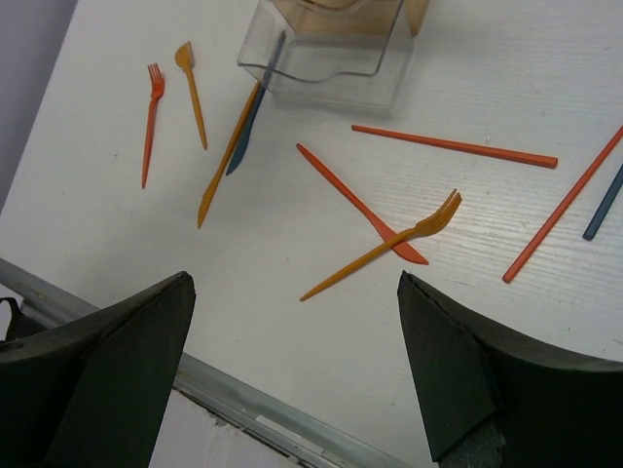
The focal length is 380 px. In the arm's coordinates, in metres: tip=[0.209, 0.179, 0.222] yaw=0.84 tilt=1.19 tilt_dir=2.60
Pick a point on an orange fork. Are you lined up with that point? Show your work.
Orange fork: at (381, 249)
Spot straight below the gripper: (409, 313)
Offset right in the image ≈ -0.022 m
Offset up in the image ≈ 0.060 m
Image right, in the arm's axes = (cos(yaw), sin(yaw)) = (cos(0.84), sin(0.84)) = (0.667, 0.745)
Image up, in the arm's axes = (-sin(yaw), cos(yaw)) = (-0.745, 0.667)
Move = offset right × image right + offset up × image up = -0.022 × (0.667, 0.745) + 0.060 × (-0.745, 0.667) = (-0.059, 0.024) m
Goal = tip + move = (0.209, 0.179) + (-0.059, 0.024) = (0.150, 0.203) m
Distance to move = √((-0.059)² + 0.024²) = 0.064 m
Lined up (within 0.02 m)? 0.064 ≥ 0.02, so no
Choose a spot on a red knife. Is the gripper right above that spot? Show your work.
Red knife: at (360, 206)
Spot straight below the gripper: (409, 313)
Offset right in the image ≈ -0.040 m
Offset up in the image ≈ 0.104 m
Image right, in the arm's axes = (cos(yaw), sin(yaw)) = (cos(0.84), sin(0.84)) = (0.667, 0.745)
Image up, in the arm's axes = (-sin(yaw), cos(yaw)) = (-0.745, 0.667)
Move = offset right × image right + offset up × image up = -0.040 × (0.667, 0.745) + 0.104 × (-0.745, 0.667) = (-0.104, 0.040) m
Goal = tip + move = (0.209, 0.179) + (-0.104, 0.040) = (0.105, 0.219) m
Distance to move = √((-0.104)² + 0.040²) = 0.111 m
Lined up (within 0.02 m)? 0.111 ≥ 0.02, so no
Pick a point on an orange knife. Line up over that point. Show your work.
Orange knife: at (225, 161)
Spot straight below the gripper: (409, 313)
Offset right in the image ≈ -0.205 m
Offset up in the image ≈ 0.184 m
Image right, in the arm's axes = (cos(yaw), sin(yaw)) = (cos(0.84), sin(0.84)) = (0.667, 0.745)
Image up, in the arm's axes = (-sin(yaw), cos(yaw)) = (-0.745, 0.667)
Move = offset right × image right + offset up × image up = -0.205 × (0.667, 0.745) + 0.184 × (-0.745, 0.667) = (-0.274, -0.030) m
Goal = tip + move = (0.209, 0.179) + (-0.274, -0.030) = (-0.065, 0.149) m
Distance to move = √((-0.274)² + (-0.030)²) = 0.276 m
Lined up before moving (within 0.02 m)? 0.276 ≥ 0.02, so no
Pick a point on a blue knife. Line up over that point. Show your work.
Blue knife: at (251, 121)
Spot straight below the gripper: (409, 313)
Offset right in the image ≈ -0.170 m
Offset up in the image ≈ 0.228 m
Image right, in the arm's axes = (cos(yaw), sin(yaw)) = (cos(0.84), sin(0.84)) = (0.667, 0.745)
Image up, in the arm's axes = (-sin(yaw), cos(yaw)) = (-0.745, 0.667)
Move = offset right × image right + offset up × image up = -0.170 × (0.667, 0.745) + 0.228 × (-0.745, 0.667) = (-0.283, 0.025) m
Goal = tip + move = (0.209, 0.179) + (-0.283, 0.025) = (-0.074, 0.204) m
Distance to move = √((-0.283)² + 0.025²) = 0.284 m
Lined up before moving (within 0.02 m)? 0.284 ≥ 0.02, so no
